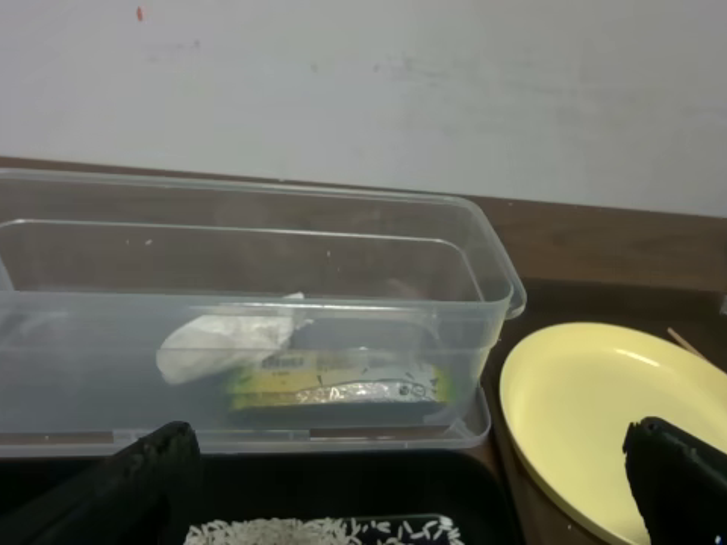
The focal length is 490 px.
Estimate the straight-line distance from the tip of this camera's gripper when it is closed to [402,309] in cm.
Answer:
14.8

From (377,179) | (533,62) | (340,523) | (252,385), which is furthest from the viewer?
(377,179)

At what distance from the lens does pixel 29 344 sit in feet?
0.804

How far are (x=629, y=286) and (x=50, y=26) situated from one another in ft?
2.065

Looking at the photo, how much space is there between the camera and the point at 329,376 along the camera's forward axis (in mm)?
274

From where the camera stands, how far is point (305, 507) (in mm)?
252

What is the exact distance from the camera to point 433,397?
0.945 feet

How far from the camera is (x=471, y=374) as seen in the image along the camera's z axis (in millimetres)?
280

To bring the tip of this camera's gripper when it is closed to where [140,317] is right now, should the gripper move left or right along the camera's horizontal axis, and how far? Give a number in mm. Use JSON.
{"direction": "left", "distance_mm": 111}

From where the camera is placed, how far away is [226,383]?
27.2 centimetres

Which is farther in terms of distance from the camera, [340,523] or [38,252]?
[38,252]

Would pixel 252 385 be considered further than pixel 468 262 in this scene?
No

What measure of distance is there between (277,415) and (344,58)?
1.318 ft

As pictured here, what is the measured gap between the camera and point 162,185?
33.5cm

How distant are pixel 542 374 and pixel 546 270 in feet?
0.540

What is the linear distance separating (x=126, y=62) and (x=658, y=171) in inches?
25.03

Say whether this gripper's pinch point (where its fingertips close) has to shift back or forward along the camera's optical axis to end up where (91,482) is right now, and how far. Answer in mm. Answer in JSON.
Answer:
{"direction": "back", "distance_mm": 21}

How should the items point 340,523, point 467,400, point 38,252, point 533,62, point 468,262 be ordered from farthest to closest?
1. point 533,62
2. point 38,252
3. point 468,262
4. point 467,400
5. point 340,523

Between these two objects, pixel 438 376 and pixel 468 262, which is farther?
pixel 468 262

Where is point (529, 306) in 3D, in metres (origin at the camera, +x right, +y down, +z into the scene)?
(0.143, 0.029, 0.412)

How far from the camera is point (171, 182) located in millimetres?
336

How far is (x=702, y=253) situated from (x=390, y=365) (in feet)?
1.535

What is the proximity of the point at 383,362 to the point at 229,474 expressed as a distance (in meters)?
0.099

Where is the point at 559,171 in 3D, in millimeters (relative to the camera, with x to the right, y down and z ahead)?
(247, -127, 597)

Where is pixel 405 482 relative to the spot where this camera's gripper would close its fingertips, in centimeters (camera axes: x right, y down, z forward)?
(1.5, 8.0, 17.0)

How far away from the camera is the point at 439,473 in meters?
0.270

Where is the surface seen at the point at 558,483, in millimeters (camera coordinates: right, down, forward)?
(110, 119, 266)
